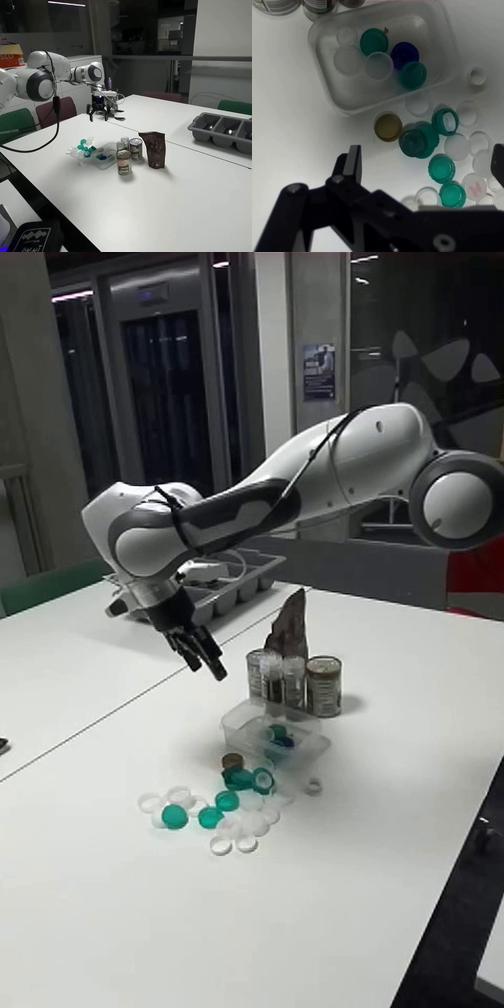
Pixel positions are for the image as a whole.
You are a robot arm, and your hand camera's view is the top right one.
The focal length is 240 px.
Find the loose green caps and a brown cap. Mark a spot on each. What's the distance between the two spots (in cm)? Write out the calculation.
Loose green caps: at (441, 169), depth ≈ 35.4 cm
Brown cap: at (388, 127), depth ≈ 34.1 cm
Gap across the image ≈ 10.0 cm
Depth gap = 35.4 − 34.1 = 1.3 cm
Straight-line distance = √(gap across the image² + depth gap²) = √(10.0² + 1.3²) = 10.1 cm
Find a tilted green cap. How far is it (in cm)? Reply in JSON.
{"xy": [448, 121], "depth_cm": 34.5}
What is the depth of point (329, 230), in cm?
33.0
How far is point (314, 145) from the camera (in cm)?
32.4
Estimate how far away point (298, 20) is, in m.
0.319
